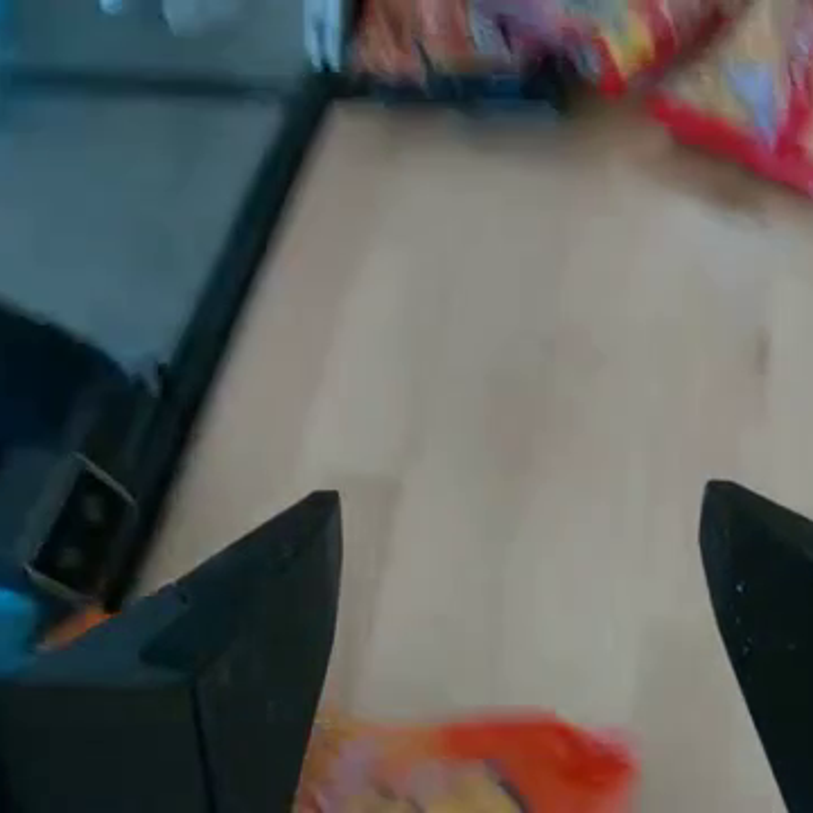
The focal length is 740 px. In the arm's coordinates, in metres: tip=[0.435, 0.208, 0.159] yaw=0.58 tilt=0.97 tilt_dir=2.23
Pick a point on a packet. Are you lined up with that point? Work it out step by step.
Packet: pixel (805, 98)
Going straight down, the gripper lands at: (535, 737)
Offset right in the picture ≈ 0.146 m
Offset up in the picture ≈ 0.269 m
Picture right, in the arm's axes = (cos(yaw), sin(yaw)) = (cos(0.58), sin(0.58)) = (0.836, 0.548)
Picture up, in the arm's axes = (-sin(yaw), cos(yaw)) = (-0.548, 0.836)
Move = offset right * picture right + offset up * picture up = 0.146 * (0.836, 0.548) + 0.269 * (-0.548, 0.836) = (-0.025, 0.305) m
Goal = tip + move = (0.435, 0.208) + (-0.025, 0.305) = (0.410, 0.513) m
Distance to move = sqrt((-0.025)^2 + 0.305^2) = 0.306 m
Lined up (within 0.02 m)? 0.306 >= 0.02, so no
